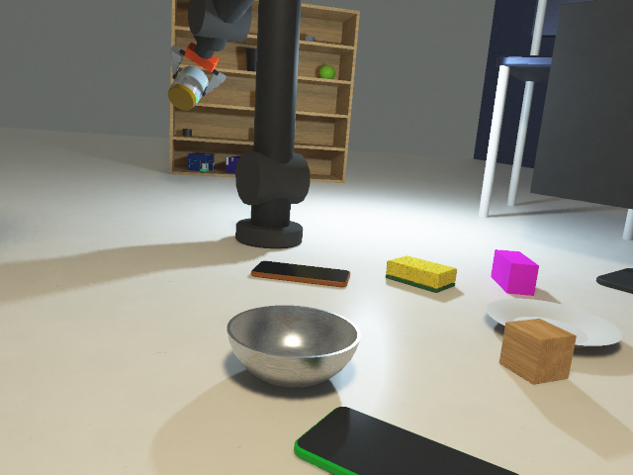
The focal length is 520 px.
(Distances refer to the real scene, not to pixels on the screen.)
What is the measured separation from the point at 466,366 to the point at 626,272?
595 millimetres

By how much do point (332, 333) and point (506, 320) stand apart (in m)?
0.265

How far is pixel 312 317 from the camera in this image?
543 millimetres

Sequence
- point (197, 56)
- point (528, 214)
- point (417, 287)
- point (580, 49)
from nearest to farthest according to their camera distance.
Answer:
point (417, 287) < point (580, 49) < point (197, 56) < point (528, 214)

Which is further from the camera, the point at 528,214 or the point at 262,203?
the point at 528,214

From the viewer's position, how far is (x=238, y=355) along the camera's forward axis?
45.4 cm

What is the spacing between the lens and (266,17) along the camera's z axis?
92.1cm

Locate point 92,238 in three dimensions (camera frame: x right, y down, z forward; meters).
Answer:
(-0.404, 0.003, 0.942)

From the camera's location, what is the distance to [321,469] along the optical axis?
36.2 centimetres

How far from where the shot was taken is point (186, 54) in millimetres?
1241

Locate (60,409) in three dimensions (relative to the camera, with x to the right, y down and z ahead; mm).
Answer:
(-200, 134, 409)

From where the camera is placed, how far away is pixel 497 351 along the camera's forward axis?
1.917ft

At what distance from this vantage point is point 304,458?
0.368 metres

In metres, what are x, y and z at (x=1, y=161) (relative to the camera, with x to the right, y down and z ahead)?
(-1.204, -0.289, 1.996)

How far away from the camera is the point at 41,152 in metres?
2.469

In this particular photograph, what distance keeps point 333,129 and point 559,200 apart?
1.002m

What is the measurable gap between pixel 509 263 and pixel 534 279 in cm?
4.4

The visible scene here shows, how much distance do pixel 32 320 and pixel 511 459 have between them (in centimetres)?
49.8

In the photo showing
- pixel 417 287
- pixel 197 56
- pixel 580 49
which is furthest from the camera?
pixel 197 56

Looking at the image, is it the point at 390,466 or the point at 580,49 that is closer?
the point at 390,466

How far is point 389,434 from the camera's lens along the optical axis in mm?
395

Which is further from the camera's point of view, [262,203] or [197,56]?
[197,56]

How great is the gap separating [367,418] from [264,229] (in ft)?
1.951
